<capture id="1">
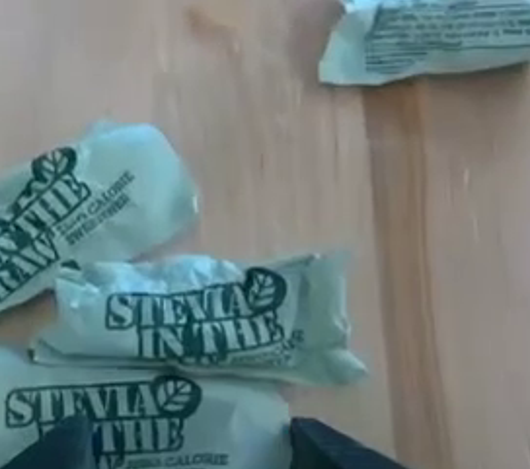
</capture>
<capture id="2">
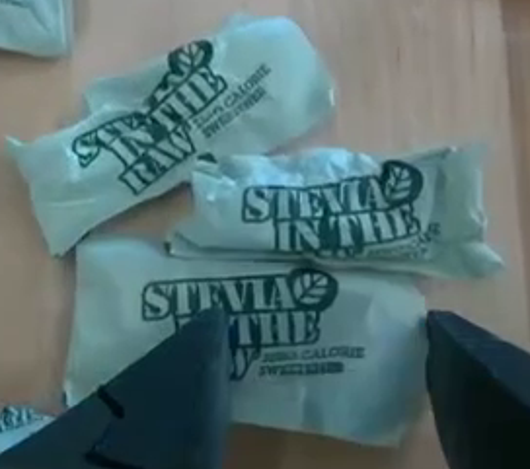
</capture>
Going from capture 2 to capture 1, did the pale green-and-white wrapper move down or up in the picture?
down
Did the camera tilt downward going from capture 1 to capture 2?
yes
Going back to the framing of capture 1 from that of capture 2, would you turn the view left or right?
right
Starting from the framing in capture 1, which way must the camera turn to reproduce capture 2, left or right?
left
